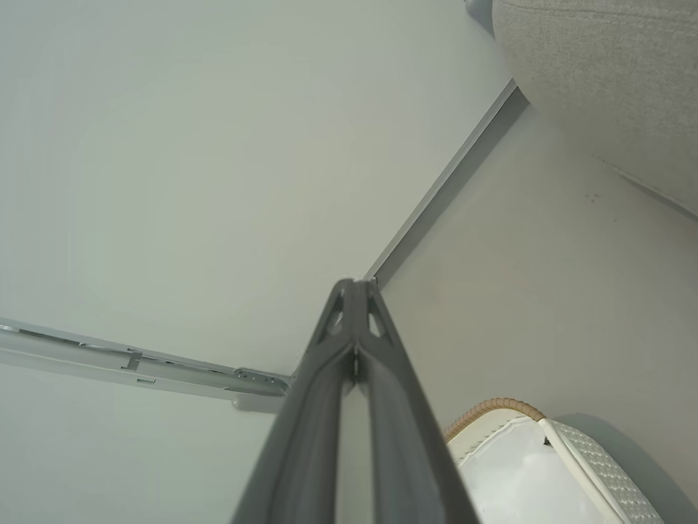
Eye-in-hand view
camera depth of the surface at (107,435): 0.661m.
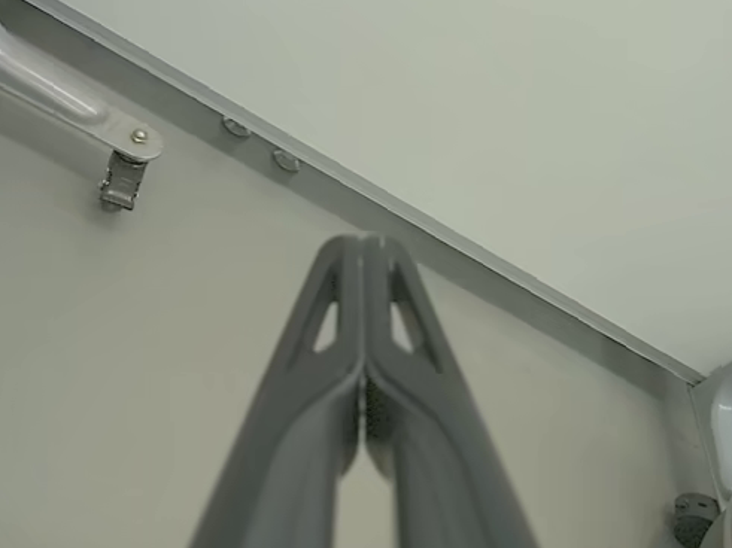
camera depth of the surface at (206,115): 0.886m.
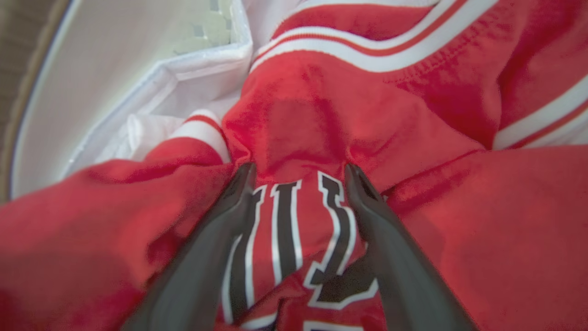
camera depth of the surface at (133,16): 0.210m.
